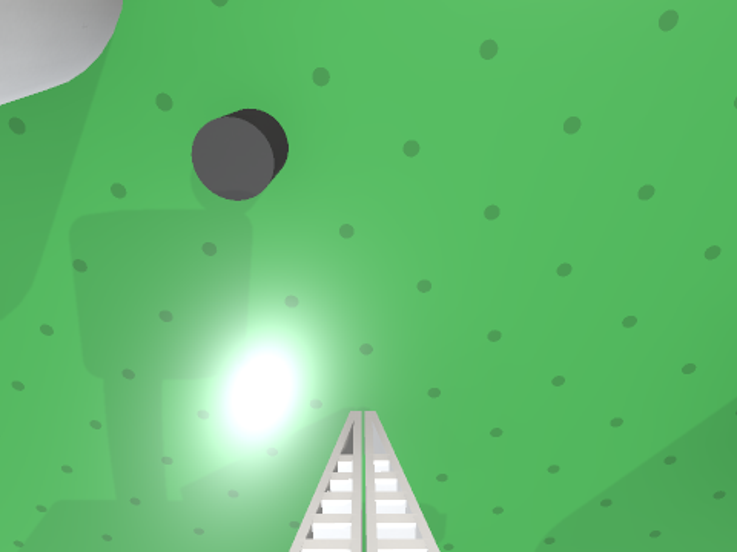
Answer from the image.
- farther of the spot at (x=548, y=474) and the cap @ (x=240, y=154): The spot at (x=548, y=474)
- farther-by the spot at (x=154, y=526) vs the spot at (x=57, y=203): 2 inches
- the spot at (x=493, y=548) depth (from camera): 6 inches
